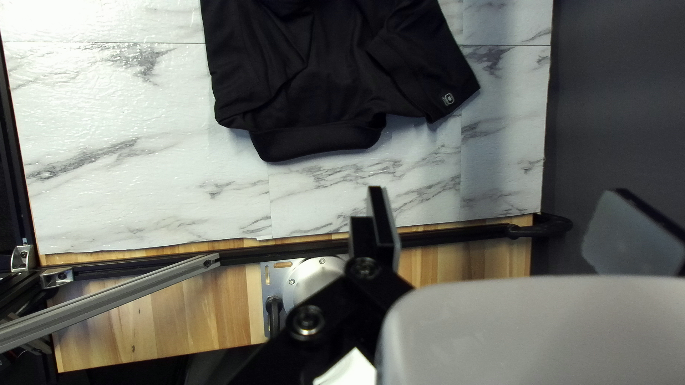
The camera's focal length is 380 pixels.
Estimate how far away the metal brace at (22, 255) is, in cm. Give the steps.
Real size ≈ 3.4 cm
Edges: (22, 245), (23, 271)
Size in pixels = √((23 − 22)² + (271 − 245)²) = 26 px
Depth = focal length × real size / size in pixels = 380 × 3.4 / 26 = 49.7 cm
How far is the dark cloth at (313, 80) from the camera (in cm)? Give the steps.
Real size ≈ 38.3 cm
Edges: (211, 80), (476, 80)
Size in pixels = 476 − 211 = 265 px
Depth = focal length × real size / size in pixels = 380 × 38.3 / 265 = 54.9 cm
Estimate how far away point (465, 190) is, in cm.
61.3
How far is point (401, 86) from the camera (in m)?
0.540
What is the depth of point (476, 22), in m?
0.572
